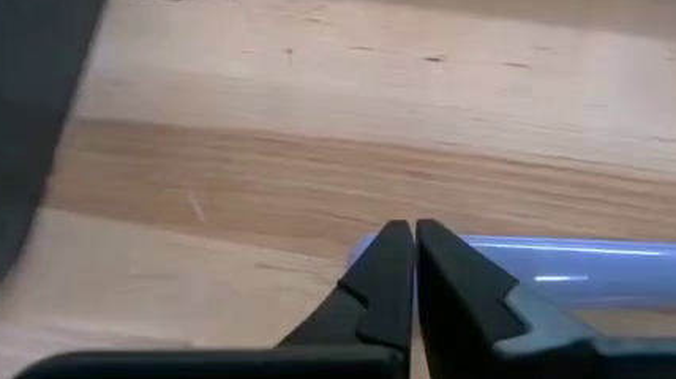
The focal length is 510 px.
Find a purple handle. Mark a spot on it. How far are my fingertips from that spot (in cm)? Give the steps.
Where the fingertips would meet: at (414, 242), depth ≈ 10.9 cm
Purple handle: at (588, 272), depth ≈ 12.1 cm
Ahead = object depth − fingertip depth = 12.1 − 10.9 = 1.2 cm
Right of the fingertips ≈ 4.3 cm
Down from the fingertips ≈ 0.9 cm
Total distance = √(ahead² + right² + down²) = √(1.2² + 4.3² + 0.9²) = 4.6 cm
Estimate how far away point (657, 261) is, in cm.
12.1
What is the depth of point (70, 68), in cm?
14.3
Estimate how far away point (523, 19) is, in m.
0.150
